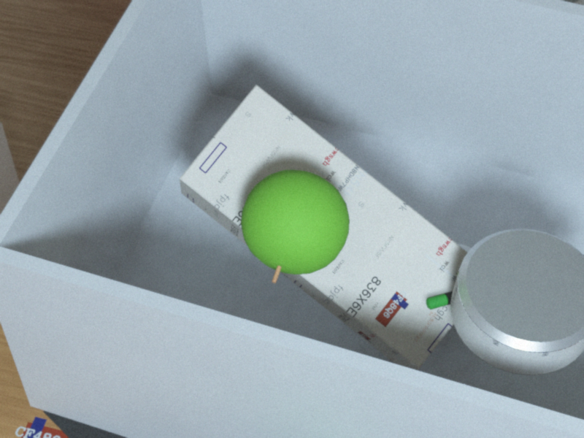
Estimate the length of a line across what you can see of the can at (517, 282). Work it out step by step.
Physical size ≈ 8.7 cm
Opposite edges: (517, 229), (517, 374)
Size in the image = 374 - 229 = 145 px
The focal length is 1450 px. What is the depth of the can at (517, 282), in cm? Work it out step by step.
Distance from the camera = focal length * physical size / size in the image = 1450 * 8.7 / 145 = 87.0 cm
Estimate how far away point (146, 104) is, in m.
0.98
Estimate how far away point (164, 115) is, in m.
1.02
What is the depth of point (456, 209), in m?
1.03
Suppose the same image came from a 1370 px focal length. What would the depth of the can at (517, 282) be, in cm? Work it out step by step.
Distance from the camera = focal length * physical size / size in the image = 1370 * 8.7 / 145 = 82.2 cm
